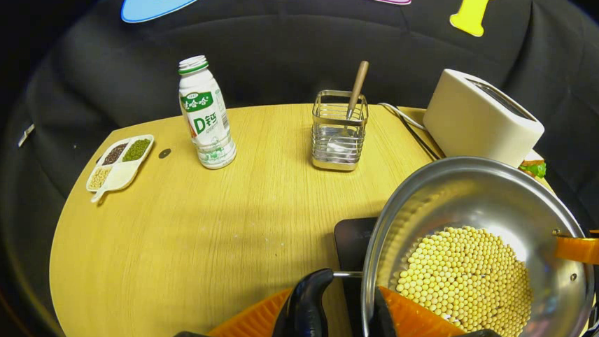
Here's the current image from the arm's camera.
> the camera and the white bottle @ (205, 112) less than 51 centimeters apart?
yes
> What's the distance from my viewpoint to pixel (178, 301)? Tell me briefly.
Looking through the camera, pixel (178, 301) is about 19.5 centimeters away.
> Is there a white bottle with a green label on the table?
Yes, a white bottle with a green label is standing on the table.
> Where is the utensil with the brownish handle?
In the wire basket
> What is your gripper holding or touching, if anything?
Your gripper is right by the metal pot, but it isn't clear whether it is holding it.
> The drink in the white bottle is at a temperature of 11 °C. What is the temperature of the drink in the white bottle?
The drink in the white bottle is at 11 °C.
